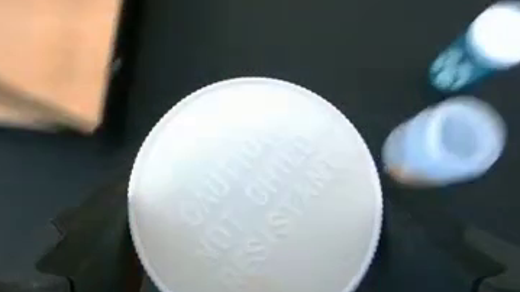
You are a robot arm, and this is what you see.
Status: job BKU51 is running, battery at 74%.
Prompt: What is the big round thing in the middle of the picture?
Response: A white lid.

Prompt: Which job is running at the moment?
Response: The job running is BKU51.

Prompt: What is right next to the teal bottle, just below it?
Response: A pale blue translucent container.

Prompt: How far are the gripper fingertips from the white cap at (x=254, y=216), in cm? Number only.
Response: 2.8

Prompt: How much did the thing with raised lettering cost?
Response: Can't tell from the photo.

